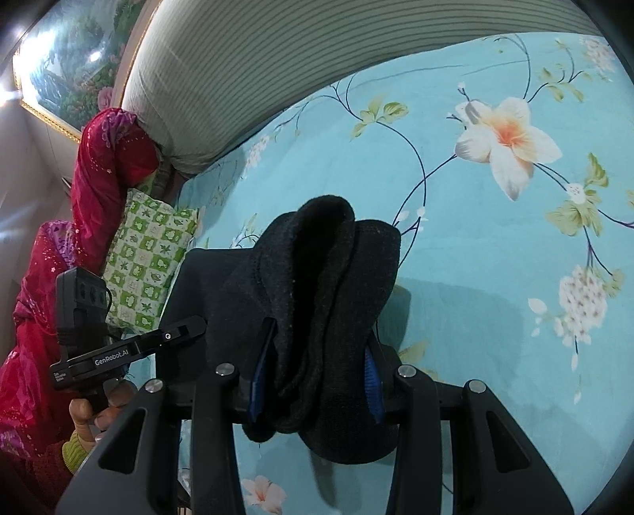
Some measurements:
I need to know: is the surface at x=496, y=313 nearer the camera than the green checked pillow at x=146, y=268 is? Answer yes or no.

Yes.

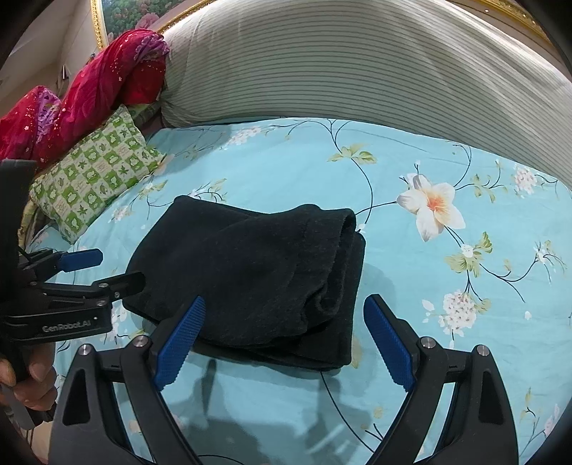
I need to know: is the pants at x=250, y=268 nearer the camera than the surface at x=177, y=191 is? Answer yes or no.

Yes.

